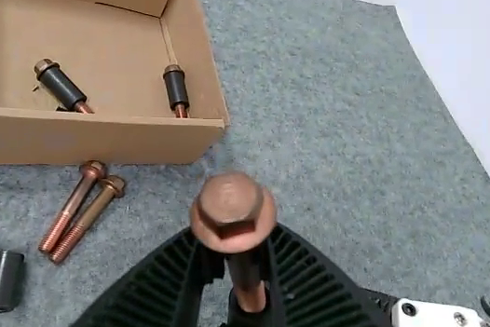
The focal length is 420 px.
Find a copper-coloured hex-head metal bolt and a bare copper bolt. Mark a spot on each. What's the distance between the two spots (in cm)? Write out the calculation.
Copper-coloured hex-head metal bolt: at (232, 211), depth ≈ 10.9 cm
Bare copper bolt: at (112, 185), depth ≈ 33.7 cm
Difference across the image ≈ 10.5 cm
Depth difference = 33.7 − 10.9 = 22.8 cm
Distance = √(difference across the image² + depth difference²) = √(10.5² + 22.8²) = 25.1 cm
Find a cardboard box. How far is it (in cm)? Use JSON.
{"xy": [106, 9], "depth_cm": 43.6}
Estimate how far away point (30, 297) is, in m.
0.28
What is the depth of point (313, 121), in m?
0.52
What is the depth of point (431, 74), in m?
0.65
